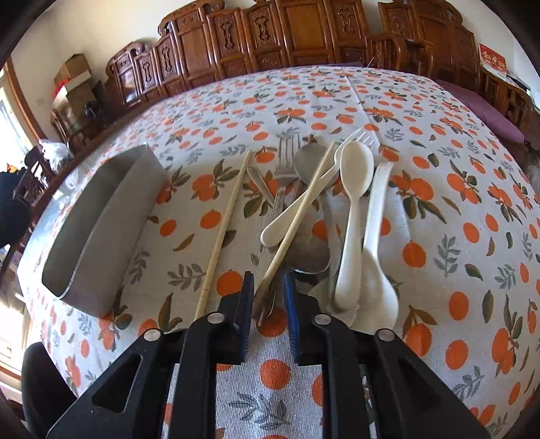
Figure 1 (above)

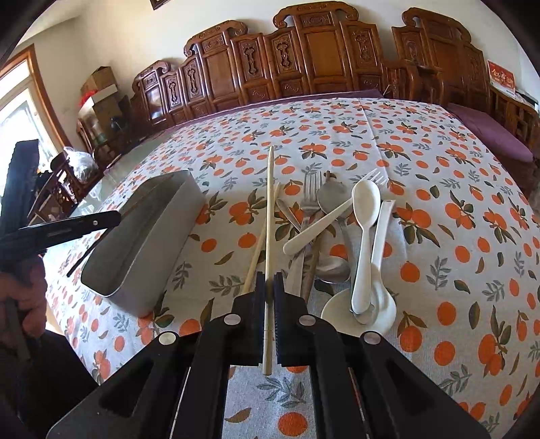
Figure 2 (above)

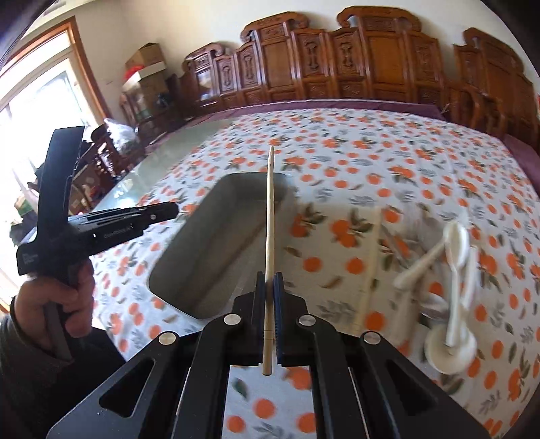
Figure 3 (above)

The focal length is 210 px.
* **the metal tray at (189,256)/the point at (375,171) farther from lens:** point at (375,171)
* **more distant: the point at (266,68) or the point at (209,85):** point at (209,85)
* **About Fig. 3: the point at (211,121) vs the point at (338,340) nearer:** point at (338,340)
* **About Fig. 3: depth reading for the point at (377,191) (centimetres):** 28.2
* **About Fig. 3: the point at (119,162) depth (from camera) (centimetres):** 120.0
